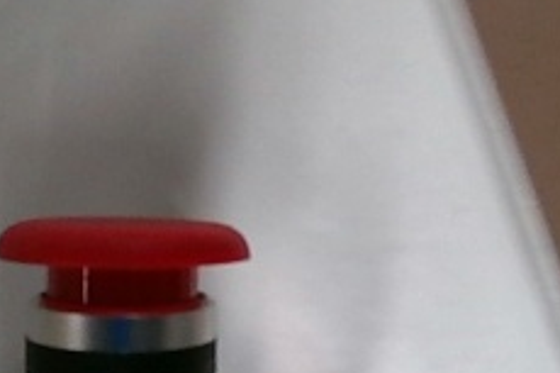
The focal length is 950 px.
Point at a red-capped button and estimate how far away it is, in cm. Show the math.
Location: (113, 264)
Edge pixels: (122, 218), (122, 310)
Size in pixels = 310 − 218 = 92 px
True size ≈ 1.3 cm
Depth = focal length × true size / size in pixels = 950 × 1.3 / 92 = 13.4 cm
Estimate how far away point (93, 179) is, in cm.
18.2
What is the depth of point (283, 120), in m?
0.184
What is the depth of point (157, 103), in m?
0.183
